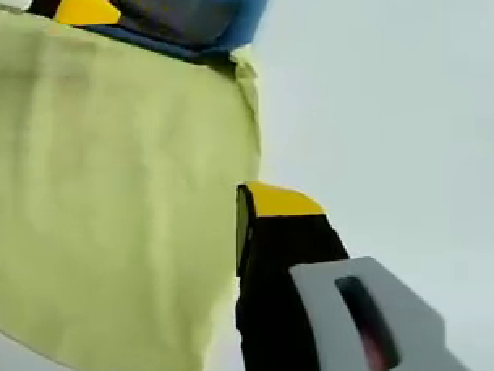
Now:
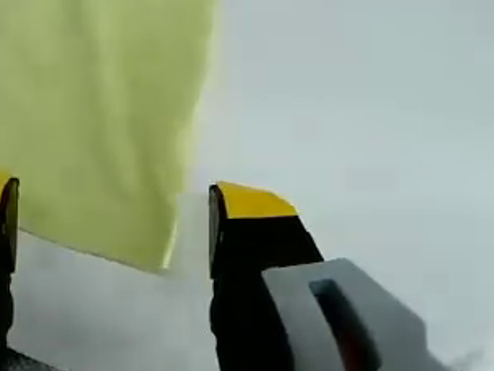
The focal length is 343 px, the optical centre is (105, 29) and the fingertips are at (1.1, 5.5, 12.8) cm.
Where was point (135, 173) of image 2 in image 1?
[174, 332]
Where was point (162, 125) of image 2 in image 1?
[203, 294]
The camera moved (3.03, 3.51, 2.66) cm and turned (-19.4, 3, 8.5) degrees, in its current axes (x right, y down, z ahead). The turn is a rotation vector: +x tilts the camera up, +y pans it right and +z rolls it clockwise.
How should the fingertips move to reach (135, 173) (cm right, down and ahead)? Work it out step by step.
In image 1: (174, 332)
Lens distortion: too large to triangulate
Depth by eye ≈ 12.9 cm
Right of the camera ≈ 1.2 cm
Down from the camera ≈ 5.8 cm
From the fingertips = (right, down, depth) − fingertips = (1.2, 5.8, 12.9) − (1.1, 5.5, 12.8) = (0.1, 0.3, 0.1) cm
Between the fingers? yes
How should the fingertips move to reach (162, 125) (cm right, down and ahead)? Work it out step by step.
In image 1: (203, 294)
Lens distortion: too large to triangulate
Depth by eye ≈ 13.9 cm
Right of the camera ≈ 2.4 cm
Down from the camera ≈ 4.1 cm
From the fingertips = (right, down, depth) − fingertips = (2.4, 4.1, 13.9) − (1.1, 5.5, 12.8) = (1.3, -1.4, 1.1) cm
Between the fingers? maybe
